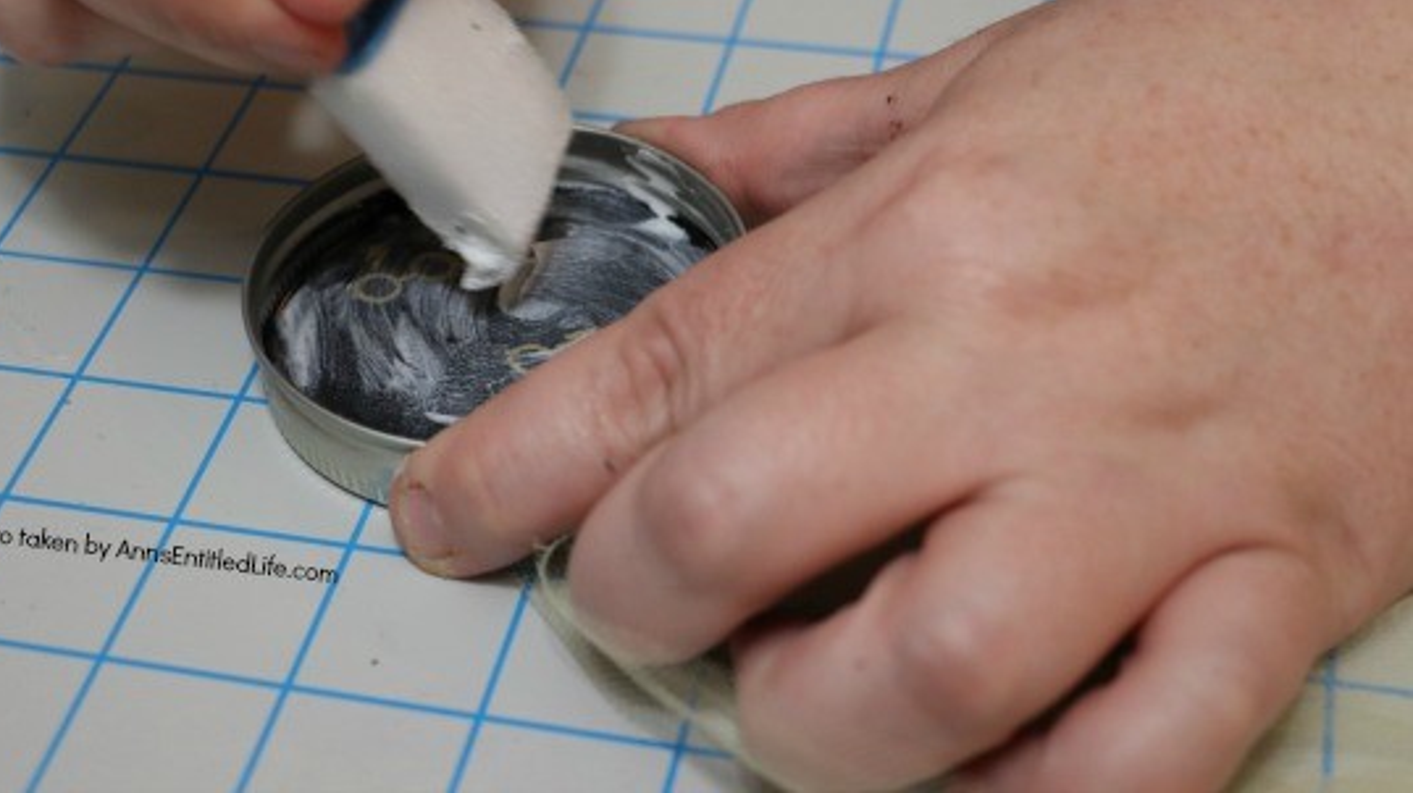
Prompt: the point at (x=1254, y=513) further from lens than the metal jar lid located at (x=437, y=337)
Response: no

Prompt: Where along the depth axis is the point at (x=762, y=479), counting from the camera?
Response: 32.9 centimeters, roughly.

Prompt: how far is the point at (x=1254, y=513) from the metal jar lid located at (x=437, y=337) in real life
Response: I get 12.1 centimeters.

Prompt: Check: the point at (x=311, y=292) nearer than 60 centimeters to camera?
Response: yes

